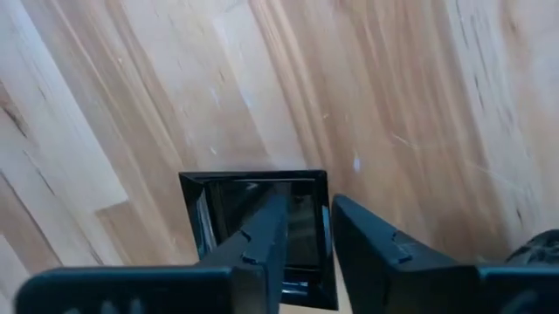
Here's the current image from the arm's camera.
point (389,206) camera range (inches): 4.5
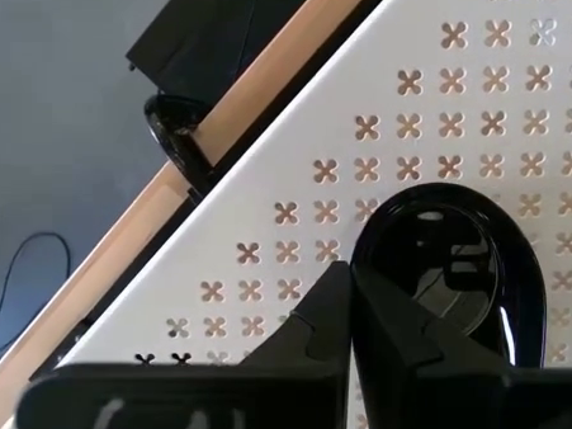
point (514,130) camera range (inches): 4.0
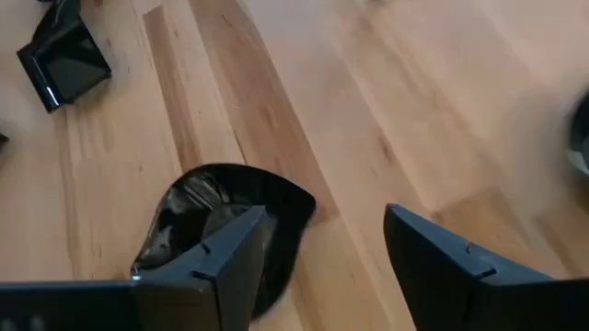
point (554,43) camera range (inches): 6.8
